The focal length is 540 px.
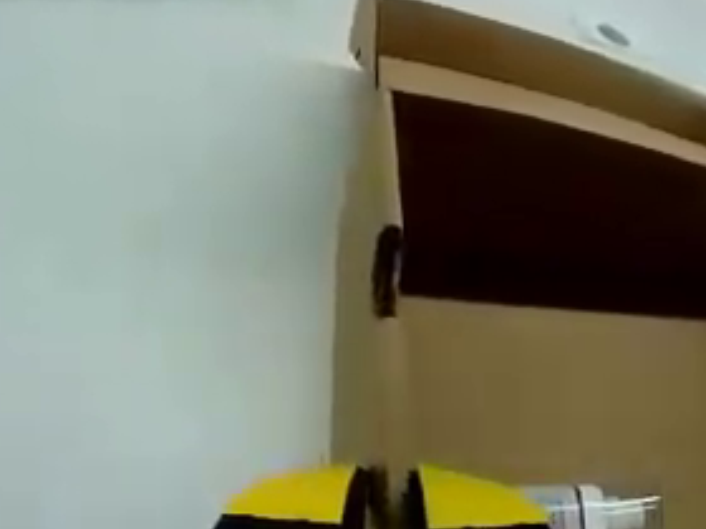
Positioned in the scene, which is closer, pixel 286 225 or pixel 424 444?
pixel 424 444

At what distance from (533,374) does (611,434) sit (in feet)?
0.157

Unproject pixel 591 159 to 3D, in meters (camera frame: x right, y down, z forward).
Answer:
(0.093, -0.040, 0.191)

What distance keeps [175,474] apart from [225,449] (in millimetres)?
22

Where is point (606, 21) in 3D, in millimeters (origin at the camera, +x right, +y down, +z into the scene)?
(284, -272, 504)

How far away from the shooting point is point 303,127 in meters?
0.295

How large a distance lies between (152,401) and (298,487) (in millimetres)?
112

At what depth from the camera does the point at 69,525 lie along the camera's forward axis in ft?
0.511

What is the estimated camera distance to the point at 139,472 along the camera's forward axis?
174 millimetres

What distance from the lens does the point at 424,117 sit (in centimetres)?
17.7

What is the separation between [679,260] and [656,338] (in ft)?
0.145

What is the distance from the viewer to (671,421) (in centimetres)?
22.1

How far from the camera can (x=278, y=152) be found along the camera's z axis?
278 millimetres

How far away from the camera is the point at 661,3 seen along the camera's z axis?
0.616 metres

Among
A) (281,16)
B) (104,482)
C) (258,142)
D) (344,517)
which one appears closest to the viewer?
(344,517)

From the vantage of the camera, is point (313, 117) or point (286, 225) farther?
point (313, 117)

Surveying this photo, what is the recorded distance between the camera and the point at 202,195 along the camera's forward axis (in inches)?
9.92

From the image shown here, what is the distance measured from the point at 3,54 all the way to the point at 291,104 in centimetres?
21.1

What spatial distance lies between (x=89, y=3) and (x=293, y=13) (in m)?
0.161

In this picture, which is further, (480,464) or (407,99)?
(480,464)

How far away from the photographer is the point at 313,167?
0.909ft

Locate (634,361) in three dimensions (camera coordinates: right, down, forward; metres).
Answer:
(0.140, 0.051, 0.239)

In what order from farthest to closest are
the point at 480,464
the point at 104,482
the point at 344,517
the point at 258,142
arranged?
the point at 258,142, the point at 480,464, the point at 104,482, the point at 344,517
